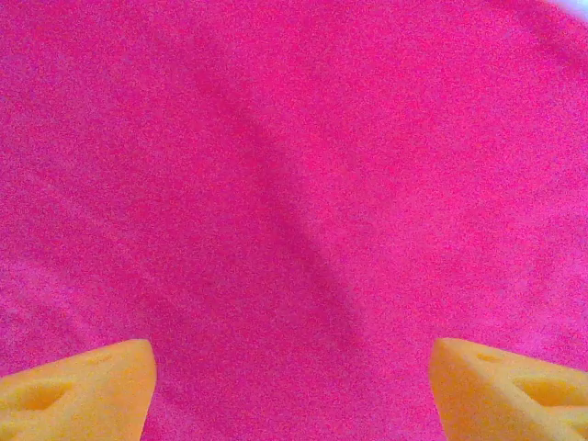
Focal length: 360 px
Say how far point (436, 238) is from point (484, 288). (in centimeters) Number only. 3.8
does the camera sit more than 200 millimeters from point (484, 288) no
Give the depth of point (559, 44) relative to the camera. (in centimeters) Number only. 16.5
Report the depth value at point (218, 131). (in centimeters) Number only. 13.7
